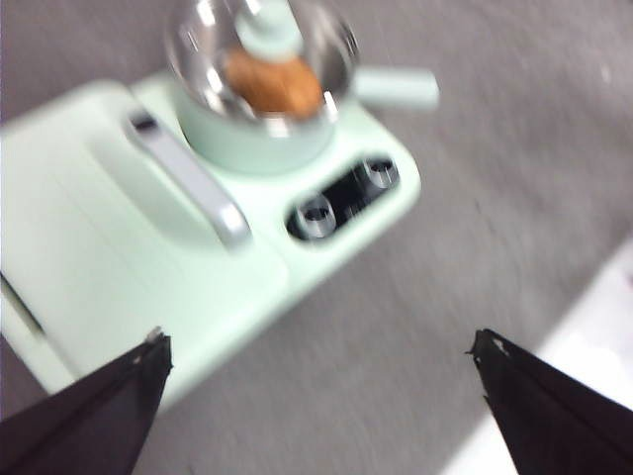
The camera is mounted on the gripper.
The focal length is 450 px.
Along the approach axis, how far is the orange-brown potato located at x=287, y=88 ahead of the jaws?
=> Roughly 282 mm.
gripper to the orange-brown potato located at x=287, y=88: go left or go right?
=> I'm going with left.
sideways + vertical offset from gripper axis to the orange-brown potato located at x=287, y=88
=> Shift 31 mm left and 57 mm up.
